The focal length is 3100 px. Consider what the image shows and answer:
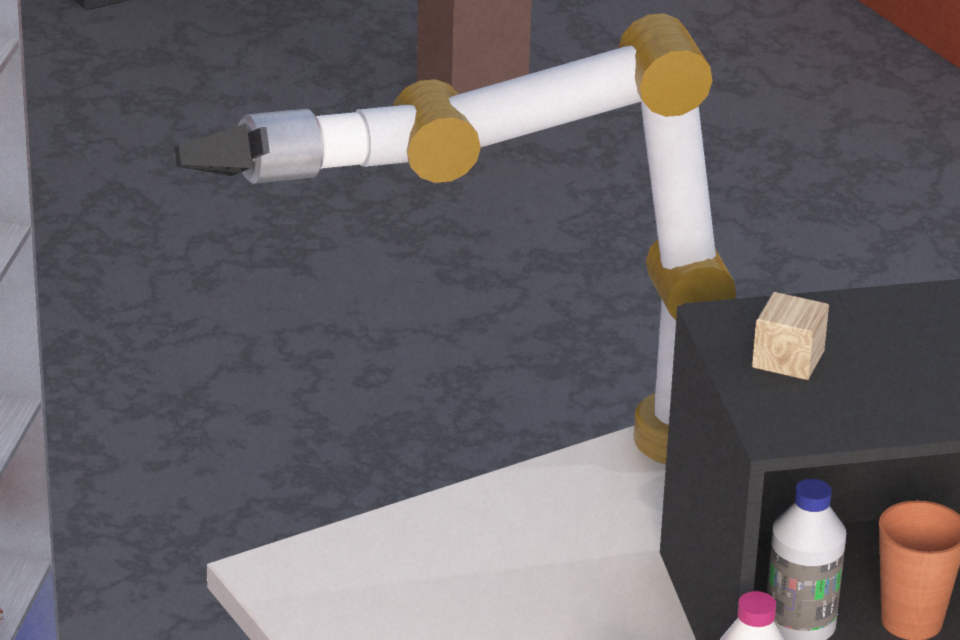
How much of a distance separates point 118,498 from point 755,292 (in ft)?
3.31

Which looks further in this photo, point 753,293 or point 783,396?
point 753,293

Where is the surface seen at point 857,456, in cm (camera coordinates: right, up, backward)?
(30.2, -10.9, -247.7)

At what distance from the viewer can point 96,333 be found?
429.2cm

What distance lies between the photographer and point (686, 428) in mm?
2653

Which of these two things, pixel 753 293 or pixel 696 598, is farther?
pixel 753 293

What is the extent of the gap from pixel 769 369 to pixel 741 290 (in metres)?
1.87

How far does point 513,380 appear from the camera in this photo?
422.1cm

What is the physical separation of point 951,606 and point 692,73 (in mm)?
519

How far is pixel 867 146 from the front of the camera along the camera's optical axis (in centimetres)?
479.3

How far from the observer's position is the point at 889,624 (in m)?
2.68

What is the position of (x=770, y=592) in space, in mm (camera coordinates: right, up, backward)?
(250, -234, -2661)

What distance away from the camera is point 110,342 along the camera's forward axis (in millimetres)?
4274

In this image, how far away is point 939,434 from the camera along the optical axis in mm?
2496

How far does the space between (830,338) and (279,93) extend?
2.39 meters

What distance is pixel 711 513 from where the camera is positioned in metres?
2.60

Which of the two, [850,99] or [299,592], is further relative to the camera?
[850,99]
